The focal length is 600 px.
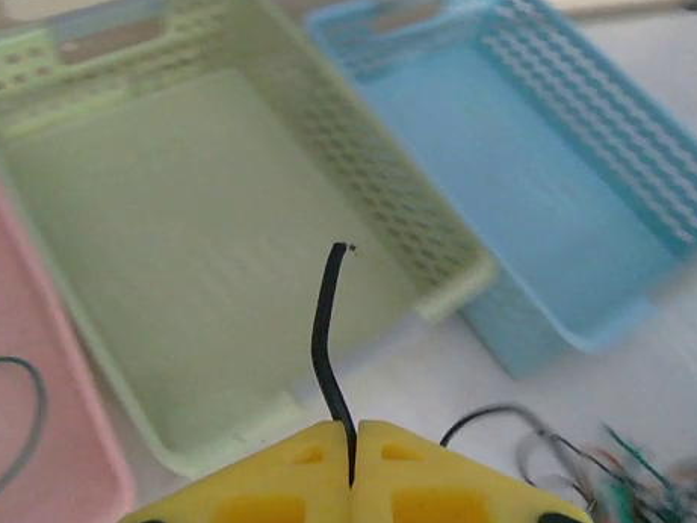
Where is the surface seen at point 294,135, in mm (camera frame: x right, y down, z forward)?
(-42, -98, 457)

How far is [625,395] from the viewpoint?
40.6 centimetres

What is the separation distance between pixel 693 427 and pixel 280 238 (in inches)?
12.11

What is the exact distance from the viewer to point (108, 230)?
39.1 cm

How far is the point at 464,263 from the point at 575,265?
13.4 cm

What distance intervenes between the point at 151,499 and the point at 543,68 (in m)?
0.438

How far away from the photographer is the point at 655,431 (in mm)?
397

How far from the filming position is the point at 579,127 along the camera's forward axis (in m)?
0.495

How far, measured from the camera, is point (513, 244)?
17.57 inches

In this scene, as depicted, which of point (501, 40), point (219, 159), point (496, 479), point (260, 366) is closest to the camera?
point (496, 479)

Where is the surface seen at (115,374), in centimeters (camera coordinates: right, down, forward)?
(-10.5, 5.1, 27.0)

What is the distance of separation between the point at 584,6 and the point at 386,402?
516 millimetres

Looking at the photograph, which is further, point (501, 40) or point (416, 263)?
point (501, 40)

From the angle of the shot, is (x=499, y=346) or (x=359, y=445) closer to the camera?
(x=359, y=445)

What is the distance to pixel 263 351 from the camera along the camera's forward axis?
1.215 feet

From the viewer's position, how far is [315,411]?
1.183 feet

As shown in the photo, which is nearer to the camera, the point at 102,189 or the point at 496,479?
the point at 496,479

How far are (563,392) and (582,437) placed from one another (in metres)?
0.030

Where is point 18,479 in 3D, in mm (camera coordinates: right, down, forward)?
(-171, 114, 311)

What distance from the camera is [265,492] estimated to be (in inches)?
2.88

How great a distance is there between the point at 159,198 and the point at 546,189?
0.988ft

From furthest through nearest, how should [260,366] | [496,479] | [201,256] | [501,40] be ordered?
[501,40], [201,256], [260,366], [496,479]

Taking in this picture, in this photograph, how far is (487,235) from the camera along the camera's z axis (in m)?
0.447
